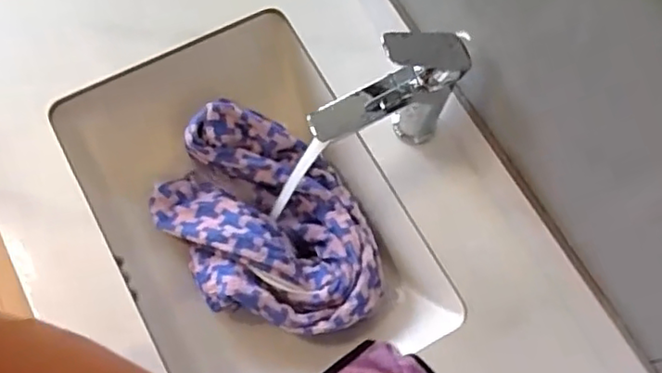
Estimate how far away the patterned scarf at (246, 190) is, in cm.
73.5
